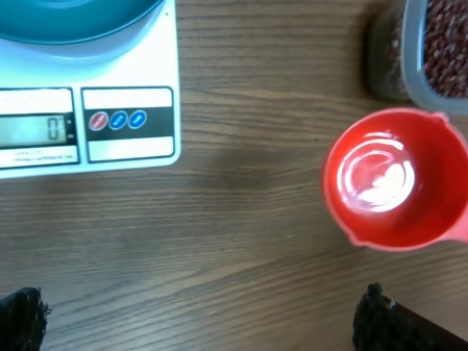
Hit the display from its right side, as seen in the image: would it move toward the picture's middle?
No.
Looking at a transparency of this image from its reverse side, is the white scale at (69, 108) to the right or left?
Right.
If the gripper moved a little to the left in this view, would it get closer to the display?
Yes.
